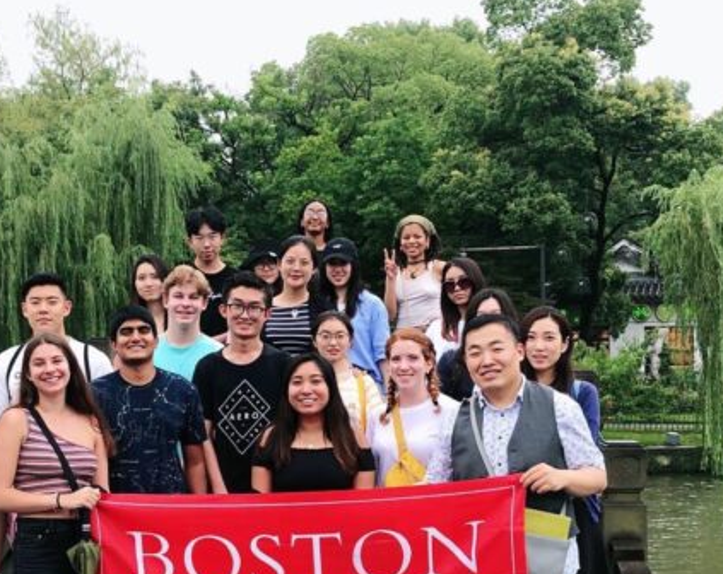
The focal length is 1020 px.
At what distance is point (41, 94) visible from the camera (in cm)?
3430

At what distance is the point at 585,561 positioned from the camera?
14.4 feet

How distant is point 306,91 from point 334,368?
3167 centimetres

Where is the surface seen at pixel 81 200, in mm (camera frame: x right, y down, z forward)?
(-5670, -1748, 20458)

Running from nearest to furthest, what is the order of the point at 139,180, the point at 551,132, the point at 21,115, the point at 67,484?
the point at 67,484 → the point at 139,180 → the point at 551,132 → the point at 21,115

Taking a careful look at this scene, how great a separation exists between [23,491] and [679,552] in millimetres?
10835

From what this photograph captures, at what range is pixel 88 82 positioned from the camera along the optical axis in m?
35.0

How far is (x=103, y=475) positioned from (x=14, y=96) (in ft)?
113

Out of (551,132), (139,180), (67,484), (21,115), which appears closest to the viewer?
(67,484)

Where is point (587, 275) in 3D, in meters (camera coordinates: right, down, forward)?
(5.63, -0.24, 26.29)

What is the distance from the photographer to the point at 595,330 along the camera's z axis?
27642 mm

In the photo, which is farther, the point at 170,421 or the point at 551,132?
the point at 551,132

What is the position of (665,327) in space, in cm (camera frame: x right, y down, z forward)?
(1013, 140, 3510)

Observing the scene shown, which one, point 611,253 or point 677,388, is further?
point 611,253

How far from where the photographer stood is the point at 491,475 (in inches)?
159

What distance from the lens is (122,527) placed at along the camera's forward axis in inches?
157

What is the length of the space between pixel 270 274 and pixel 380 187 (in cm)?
2308

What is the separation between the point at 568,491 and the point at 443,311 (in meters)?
2.01

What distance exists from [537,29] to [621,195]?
5.01 metres

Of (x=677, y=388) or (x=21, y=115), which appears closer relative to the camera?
(x=677, y=388)

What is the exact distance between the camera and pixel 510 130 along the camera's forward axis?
2584 centimetres

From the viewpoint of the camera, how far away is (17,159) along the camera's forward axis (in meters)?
21.2

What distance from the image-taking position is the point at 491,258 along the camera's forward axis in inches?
857
